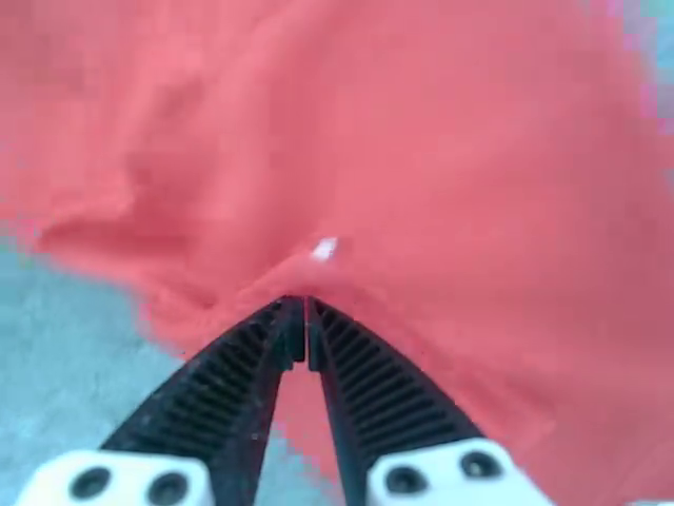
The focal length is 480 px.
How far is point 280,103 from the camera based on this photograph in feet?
0.440

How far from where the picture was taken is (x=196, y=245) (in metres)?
0.151

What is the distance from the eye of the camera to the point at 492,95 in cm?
12.8

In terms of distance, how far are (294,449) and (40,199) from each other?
12.2cm

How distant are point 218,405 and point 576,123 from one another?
0.113 meters

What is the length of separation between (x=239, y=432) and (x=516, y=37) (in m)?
0.111

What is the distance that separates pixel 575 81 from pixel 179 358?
14.6 centimetres

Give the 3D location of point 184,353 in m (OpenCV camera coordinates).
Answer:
(-0.049, 0.036, 0.161)

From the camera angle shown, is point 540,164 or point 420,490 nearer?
point 420,490

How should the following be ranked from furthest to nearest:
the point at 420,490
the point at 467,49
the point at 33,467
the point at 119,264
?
the point at 33,467, the point at 119,264, the point at 467,49, the point at 420,490

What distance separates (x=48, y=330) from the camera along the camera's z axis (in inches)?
6.39

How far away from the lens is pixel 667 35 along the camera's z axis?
0.378 ft

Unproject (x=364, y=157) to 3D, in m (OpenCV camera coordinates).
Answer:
(0.010, -0.026, 0.138)

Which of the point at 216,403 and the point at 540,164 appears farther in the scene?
the point at 540,164

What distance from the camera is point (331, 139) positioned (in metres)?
0.137

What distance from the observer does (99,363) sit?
168mm

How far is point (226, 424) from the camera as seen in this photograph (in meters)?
0.087

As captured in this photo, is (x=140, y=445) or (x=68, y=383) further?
(x=68, y=383)

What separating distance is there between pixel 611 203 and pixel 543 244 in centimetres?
2.0

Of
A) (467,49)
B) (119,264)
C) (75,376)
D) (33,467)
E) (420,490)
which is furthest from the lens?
(33,467)

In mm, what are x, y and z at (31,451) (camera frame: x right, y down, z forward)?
(-119, 82, 190)

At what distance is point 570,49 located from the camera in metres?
0.119

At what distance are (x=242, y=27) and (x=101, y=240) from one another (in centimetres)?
7.4
